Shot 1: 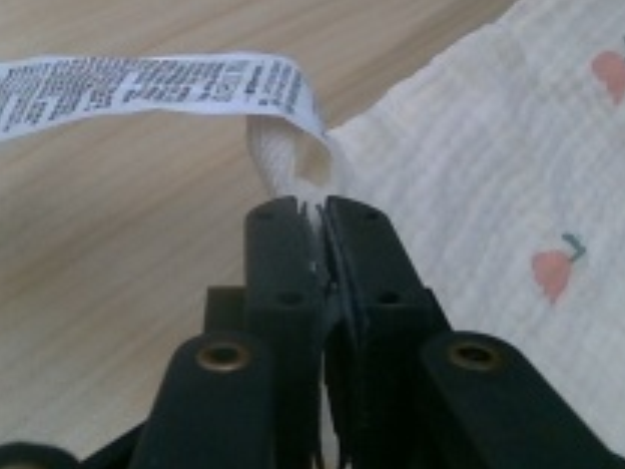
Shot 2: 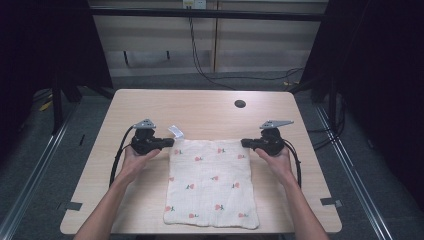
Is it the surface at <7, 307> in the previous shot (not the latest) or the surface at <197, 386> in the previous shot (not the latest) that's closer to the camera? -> the surface at <197, 386> in the previous shot (not the latest)
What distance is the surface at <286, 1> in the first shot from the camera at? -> about 25.4 cm
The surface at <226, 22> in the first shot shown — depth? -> about 23.5 cm
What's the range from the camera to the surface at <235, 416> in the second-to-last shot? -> about 6.3 cm
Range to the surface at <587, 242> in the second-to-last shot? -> about 20.4 cm
